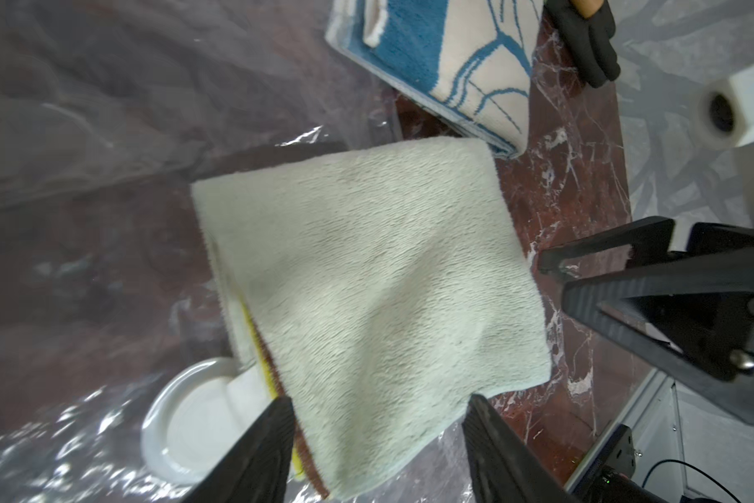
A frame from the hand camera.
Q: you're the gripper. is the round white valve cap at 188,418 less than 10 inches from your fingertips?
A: Yes.
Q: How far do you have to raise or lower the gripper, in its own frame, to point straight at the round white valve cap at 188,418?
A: Down 2.1 inches.
